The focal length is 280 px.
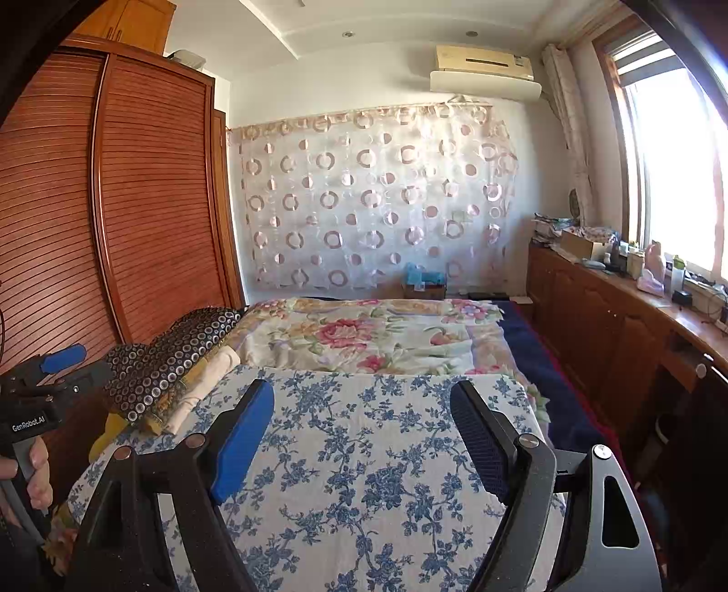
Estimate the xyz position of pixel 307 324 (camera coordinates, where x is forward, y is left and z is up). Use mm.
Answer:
(1424, 273, -71)

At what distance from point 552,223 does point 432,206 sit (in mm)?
930

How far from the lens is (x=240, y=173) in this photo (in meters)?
2.049

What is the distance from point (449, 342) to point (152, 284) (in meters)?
1.240

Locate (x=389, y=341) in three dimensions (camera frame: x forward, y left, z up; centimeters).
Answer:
(124.6, -12.4, -13.6)

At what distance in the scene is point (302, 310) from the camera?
1.545m

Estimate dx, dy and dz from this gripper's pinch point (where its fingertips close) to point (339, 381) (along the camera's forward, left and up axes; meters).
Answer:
(0.456, 0.047, -0.114)

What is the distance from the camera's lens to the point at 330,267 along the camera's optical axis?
7.432ft

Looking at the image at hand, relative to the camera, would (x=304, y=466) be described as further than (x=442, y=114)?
No

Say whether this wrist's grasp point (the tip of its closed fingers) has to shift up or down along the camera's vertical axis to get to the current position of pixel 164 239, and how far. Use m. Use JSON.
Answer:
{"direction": "up", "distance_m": 0.320}

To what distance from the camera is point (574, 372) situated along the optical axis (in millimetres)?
1346

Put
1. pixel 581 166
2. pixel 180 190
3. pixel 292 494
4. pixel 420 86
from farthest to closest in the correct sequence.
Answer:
pixel 420 86 > pixel 581 166 > pixel 180 190 > pixel 292 494

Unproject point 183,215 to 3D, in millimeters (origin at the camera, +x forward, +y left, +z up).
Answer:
(1002, 774, 413)

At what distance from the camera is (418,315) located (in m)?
1.445

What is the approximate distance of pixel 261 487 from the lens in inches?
13.70

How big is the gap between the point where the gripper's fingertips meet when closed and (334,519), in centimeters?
29.3

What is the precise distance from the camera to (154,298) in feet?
2.824

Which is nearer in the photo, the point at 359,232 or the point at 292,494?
the point at 292,494

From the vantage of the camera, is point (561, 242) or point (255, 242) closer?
point (561, 242)

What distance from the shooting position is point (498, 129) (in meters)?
1.657

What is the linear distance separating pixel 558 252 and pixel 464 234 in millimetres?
739

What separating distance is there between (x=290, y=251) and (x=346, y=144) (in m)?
0.974

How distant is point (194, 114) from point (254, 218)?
1271mm

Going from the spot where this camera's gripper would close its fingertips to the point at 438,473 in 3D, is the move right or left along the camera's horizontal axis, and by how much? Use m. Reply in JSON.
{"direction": "right", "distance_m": 0.109}

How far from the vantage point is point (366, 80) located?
5.411 ft

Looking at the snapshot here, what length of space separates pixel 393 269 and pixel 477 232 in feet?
2.378

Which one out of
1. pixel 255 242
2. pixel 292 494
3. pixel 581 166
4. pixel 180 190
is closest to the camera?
pixel 292 494
